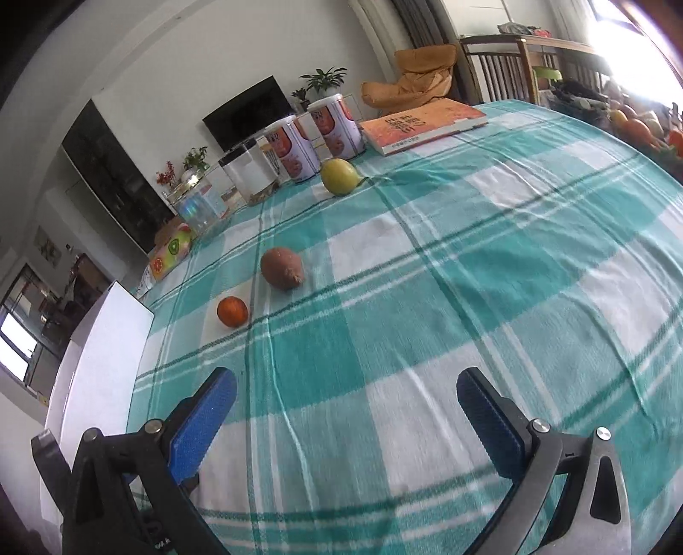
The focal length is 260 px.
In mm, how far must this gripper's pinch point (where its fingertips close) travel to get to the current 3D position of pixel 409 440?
59

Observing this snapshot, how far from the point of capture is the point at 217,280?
0.340 m

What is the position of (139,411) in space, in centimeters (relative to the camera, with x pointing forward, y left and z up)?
(24.1, 27.2, -15.5)

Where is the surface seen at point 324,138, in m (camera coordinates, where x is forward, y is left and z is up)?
(0.407, 0.038, 0.275)

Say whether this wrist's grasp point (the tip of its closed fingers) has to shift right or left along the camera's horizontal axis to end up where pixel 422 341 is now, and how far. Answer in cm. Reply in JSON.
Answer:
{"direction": "right", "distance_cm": 5.0}

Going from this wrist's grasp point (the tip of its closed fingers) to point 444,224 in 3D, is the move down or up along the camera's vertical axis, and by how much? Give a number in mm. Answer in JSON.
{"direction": "up", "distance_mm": 101}

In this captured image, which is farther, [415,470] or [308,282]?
[308,282]

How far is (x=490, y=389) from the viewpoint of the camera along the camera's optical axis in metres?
0.082

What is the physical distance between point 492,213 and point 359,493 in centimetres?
24.7

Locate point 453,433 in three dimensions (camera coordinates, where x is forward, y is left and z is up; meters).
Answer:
(0.123, -0.060, -0.078)

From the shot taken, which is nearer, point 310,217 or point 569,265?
point 569,265

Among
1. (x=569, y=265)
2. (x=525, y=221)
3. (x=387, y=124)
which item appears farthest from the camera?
(x=387, y=124)

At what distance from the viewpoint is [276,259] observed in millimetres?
242

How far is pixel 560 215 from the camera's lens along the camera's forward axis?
174mm

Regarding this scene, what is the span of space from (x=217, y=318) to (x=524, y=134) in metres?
0.505

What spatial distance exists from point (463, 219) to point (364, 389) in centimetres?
17.4

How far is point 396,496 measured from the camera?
11.1 centimetres

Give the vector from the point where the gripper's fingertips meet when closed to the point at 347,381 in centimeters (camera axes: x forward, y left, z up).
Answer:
(4.3, 0.0, -2.3)

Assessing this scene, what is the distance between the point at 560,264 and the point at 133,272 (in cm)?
432.5

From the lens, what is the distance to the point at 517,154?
251 millimetres

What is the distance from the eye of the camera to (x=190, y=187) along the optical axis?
0.401m

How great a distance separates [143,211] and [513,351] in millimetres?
3597

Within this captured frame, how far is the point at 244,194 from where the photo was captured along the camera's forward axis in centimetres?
46.3

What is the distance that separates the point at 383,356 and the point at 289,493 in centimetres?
11.5

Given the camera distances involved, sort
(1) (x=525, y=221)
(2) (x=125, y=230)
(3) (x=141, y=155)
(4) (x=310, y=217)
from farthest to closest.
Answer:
(2) (x=125, y=230) → (3) (x=141, y=155) → (4) (x=310, y=217) → (1) (x=525, y=221)

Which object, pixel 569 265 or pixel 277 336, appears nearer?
pixel 569 265

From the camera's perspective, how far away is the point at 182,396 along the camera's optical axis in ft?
0.740
